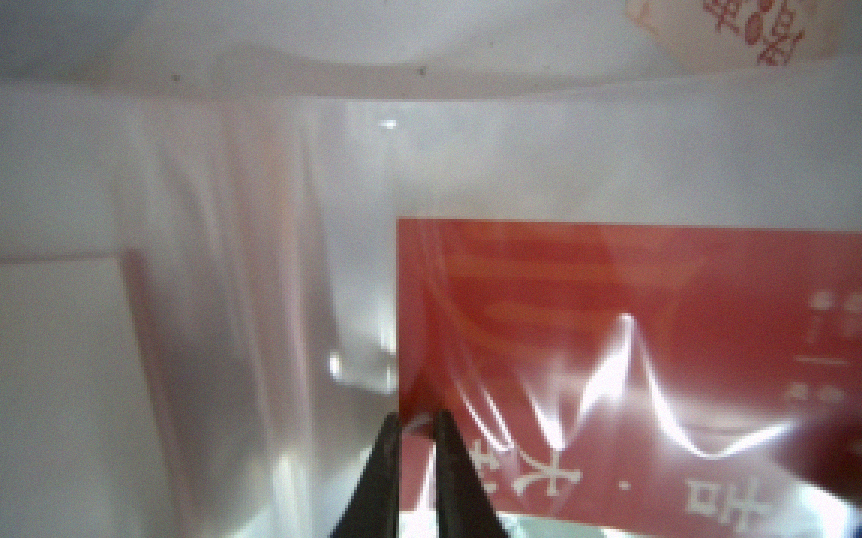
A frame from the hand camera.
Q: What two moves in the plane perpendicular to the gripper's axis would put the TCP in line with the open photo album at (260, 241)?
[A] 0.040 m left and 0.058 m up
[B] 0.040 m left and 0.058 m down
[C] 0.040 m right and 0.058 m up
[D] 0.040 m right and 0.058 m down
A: [A]
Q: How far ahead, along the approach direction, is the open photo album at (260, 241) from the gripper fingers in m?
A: 0.007 m.
